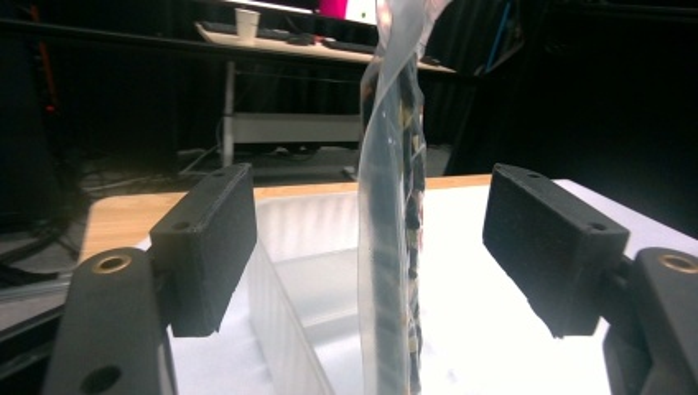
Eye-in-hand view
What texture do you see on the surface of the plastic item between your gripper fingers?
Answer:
It looks shiny and wrinkled, with crinkles along its edge.
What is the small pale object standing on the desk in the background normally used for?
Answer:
It looks like a cup, which is normally used for holding a drink.
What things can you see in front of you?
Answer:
A clear plastic packet, a translucent bin, a table, and a desk with a cup on it.
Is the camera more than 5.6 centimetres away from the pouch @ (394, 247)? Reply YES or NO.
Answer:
YES
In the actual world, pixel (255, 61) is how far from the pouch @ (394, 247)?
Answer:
105.7 centimetres
